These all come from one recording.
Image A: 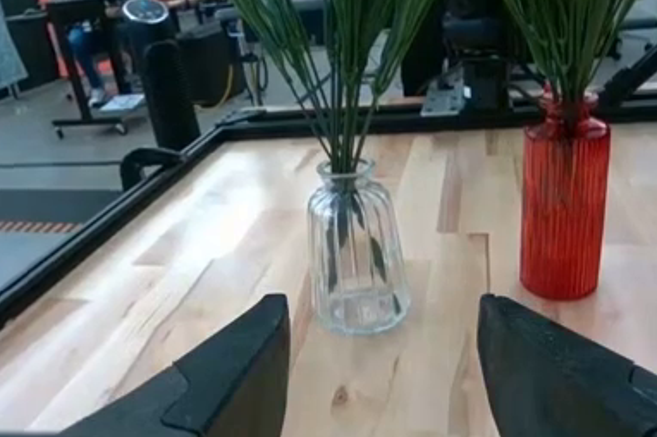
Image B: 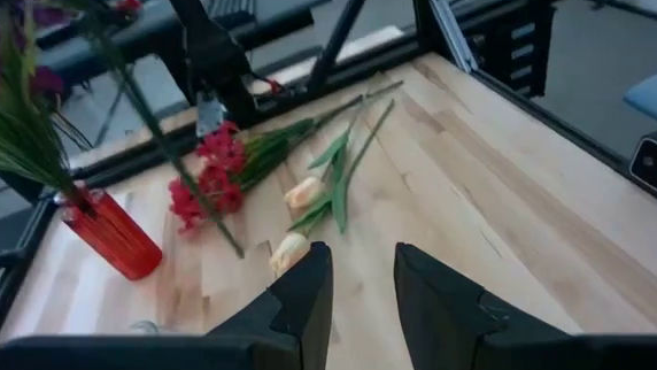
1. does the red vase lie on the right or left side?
left
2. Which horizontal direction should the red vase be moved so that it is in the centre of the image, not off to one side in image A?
left
